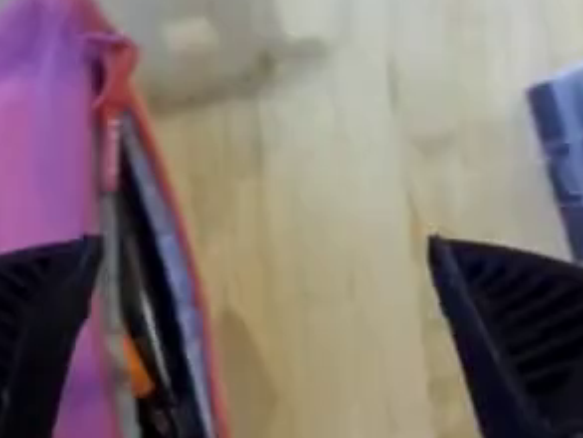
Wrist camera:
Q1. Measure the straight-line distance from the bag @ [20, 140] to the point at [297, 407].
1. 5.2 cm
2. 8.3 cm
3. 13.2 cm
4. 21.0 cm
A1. 4. 21.0 cm

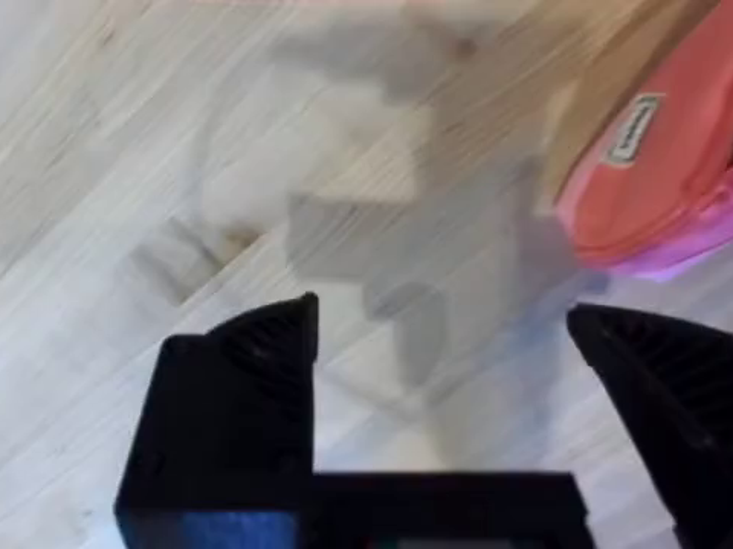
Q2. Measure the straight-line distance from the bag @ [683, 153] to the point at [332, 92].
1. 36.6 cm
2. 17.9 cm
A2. 2. 17.9 cm

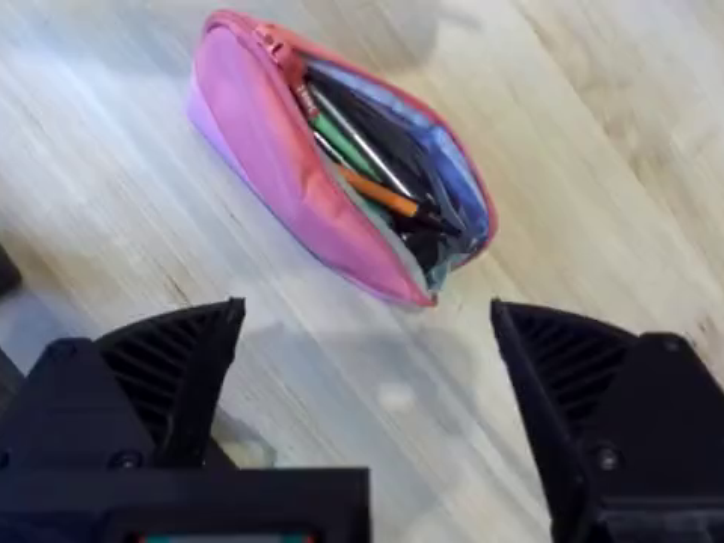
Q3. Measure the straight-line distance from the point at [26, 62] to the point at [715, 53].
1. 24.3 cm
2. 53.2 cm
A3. 2. 53.2 cm

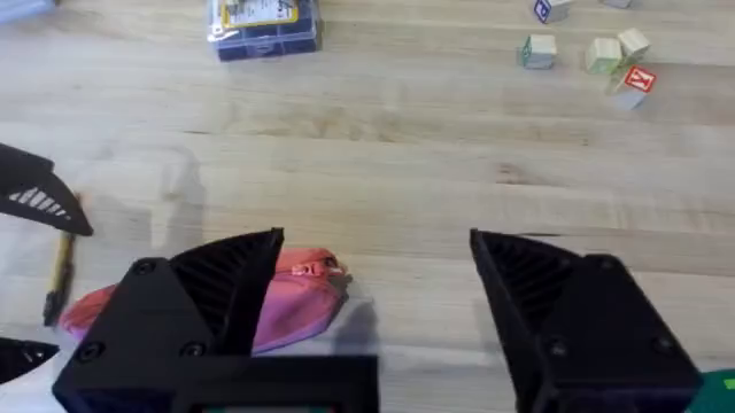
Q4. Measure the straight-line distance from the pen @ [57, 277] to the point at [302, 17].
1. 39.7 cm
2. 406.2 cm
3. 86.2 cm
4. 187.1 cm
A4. 1. 39.7 cm

